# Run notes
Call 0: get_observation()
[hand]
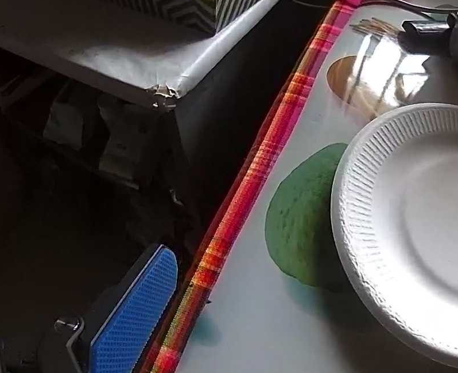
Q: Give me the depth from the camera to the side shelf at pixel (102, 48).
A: approx. 28.4 cm
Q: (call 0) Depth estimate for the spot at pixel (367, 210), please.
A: approx. 17.4 cm
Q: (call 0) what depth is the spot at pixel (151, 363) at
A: approx. 15.3 cm
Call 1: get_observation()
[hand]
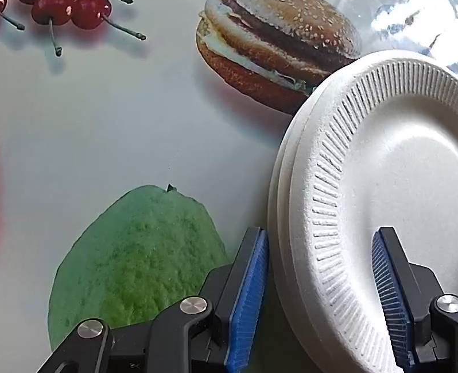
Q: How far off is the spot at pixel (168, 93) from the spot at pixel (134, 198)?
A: approx. 4.4 cm
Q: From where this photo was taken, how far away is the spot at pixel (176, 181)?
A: approx. 13.5 cm
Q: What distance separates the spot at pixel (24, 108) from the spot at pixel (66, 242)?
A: approx. 5.2 cm
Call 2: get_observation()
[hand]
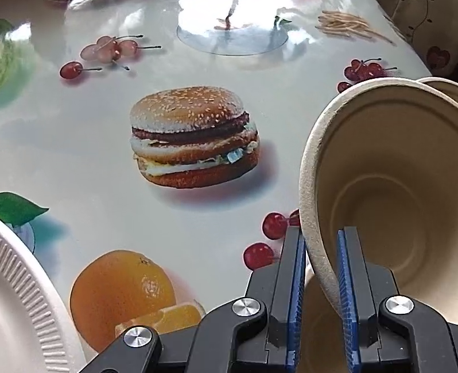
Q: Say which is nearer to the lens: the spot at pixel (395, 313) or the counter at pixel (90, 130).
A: the spot at pixel (395, 313)
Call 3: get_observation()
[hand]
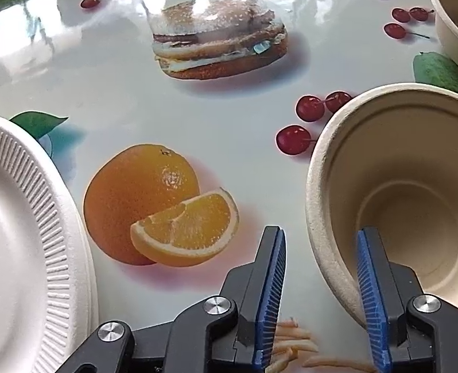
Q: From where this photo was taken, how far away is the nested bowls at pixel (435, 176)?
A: approx. 16.8 cm
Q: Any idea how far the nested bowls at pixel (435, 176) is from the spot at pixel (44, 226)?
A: approx. 20.3 cm
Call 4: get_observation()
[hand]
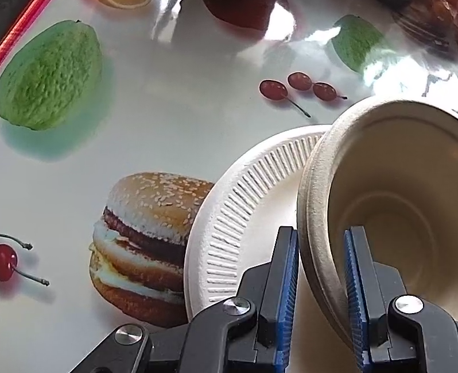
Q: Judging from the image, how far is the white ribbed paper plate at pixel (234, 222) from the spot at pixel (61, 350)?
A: approx. 11.1 cm
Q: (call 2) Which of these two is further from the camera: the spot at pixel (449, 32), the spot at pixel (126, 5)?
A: the spot at pixel (449, 32)
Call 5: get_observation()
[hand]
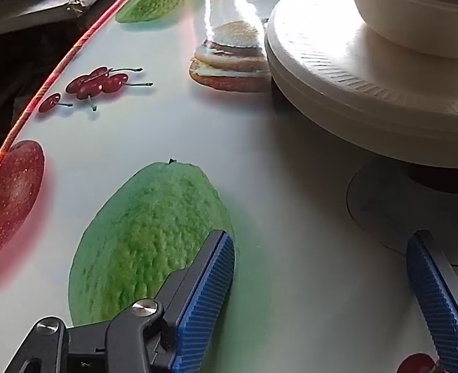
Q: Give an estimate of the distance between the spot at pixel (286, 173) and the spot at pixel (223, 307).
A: approx. 6.3 cm
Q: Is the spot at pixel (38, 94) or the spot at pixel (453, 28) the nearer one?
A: the spot at pixel (453, 28)
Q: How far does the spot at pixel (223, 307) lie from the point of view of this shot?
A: approx. 12.0 cm
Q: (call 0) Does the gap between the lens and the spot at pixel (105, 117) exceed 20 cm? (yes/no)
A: yes
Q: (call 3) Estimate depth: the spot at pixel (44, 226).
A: approx. 15.3 cm
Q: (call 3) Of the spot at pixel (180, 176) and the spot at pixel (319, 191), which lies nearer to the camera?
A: the spot at pixel (319, 191)
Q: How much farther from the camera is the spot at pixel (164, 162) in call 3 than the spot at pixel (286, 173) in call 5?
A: 4.2 cm
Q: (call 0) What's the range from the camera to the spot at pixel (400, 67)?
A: approx. 24.7 cm
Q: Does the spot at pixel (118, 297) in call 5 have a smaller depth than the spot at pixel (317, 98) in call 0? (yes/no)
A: yes
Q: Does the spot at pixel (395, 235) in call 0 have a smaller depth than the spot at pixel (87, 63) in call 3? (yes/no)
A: yes
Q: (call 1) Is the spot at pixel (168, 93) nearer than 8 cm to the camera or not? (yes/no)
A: no
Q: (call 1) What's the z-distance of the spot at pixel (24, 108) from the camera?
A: approx. 11.8 cm
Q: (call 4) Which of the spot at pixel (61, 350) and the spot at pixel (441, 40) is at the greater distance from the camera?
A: the spot at pixel (441, 40)
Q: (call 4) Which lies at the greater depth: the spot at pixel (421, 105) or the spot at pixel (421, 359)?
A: the spot at pixel (421, 105)
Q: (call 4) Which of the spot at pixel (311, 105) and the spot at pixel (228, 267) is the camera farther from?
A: the spot at pixel (311, 105)
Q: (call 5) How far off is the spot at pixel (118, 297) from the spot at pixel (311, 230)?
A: approx. 8.0 cm
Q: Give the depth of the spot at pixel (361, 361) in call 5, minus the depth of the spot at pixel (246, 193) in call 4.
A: -7.8 cm
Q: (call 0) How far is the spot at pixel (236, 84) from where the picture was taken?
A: approx. 38.8 cm
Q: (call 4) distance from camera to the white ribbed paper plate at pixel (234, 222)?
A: approx. 17.0 cm
